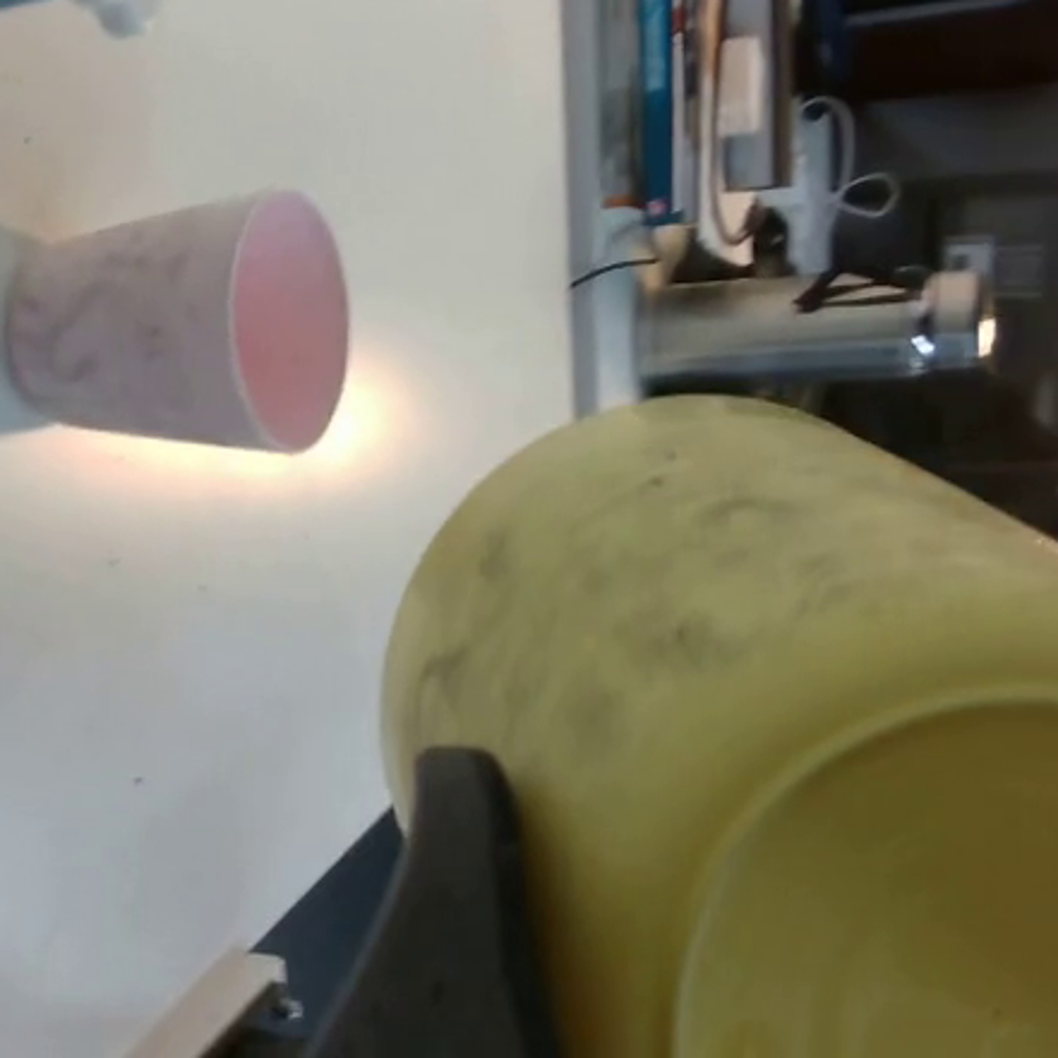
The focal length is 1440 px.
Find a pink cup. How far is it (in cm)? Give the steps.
Pixel: (185, 327)
Edge pixels: (5, 321), (349, 321)
Size in the image = 349 - 5 = 344 px
Physical size ≈ 10.1 cm
Distance from the camera = focal length · physical size / size in the image = 1440 · 10.1 / 344 = 42.3 cm
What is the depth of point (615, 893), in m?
0.11
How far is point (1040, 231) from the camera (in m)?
2.13
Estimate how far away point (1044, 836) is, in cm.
10.7
